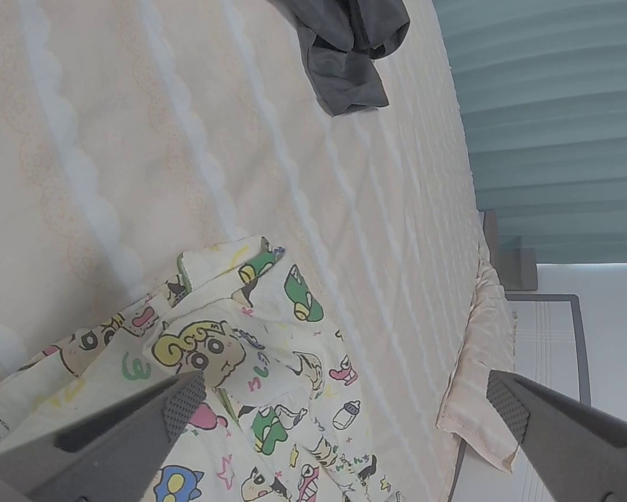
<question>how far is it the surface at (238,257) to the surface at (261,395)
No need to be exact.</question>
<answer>9 centimetres</answer>
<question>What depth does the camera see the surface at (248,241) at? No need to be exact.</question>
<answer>21 centimetres</answer>
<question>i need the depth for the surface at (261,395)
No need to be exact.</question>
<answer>18 centimetres</answer>
